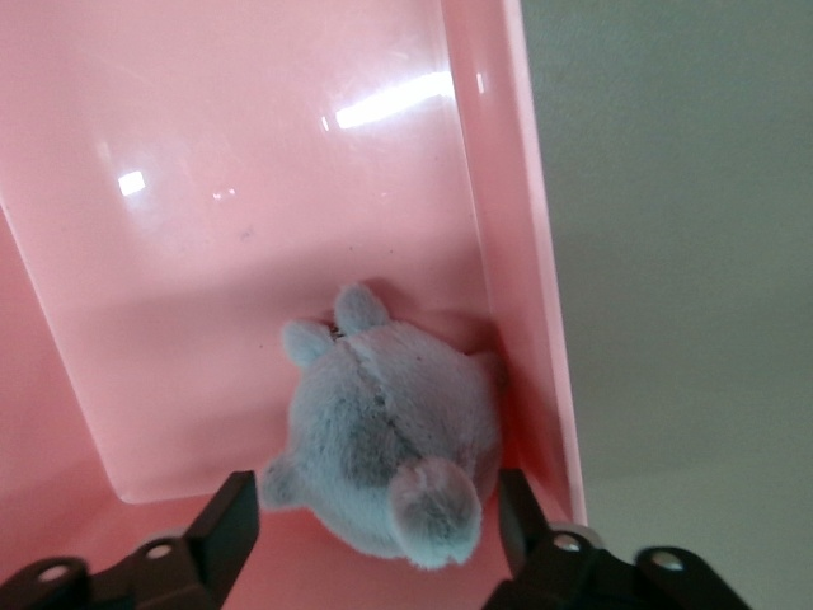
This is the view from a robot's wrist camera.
From the hand's current position, the glossy pink bin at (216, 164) is to the left.
Looking down the gripper's axis, the fingertips are behind the grey plush toy by 0.6 cm.
For pointing at the glossy pink bin, the required shift in the wrist image is up.
In the gripper's forward direction, the gap from the tips to the glossy pink bin measures 7.1 cm.
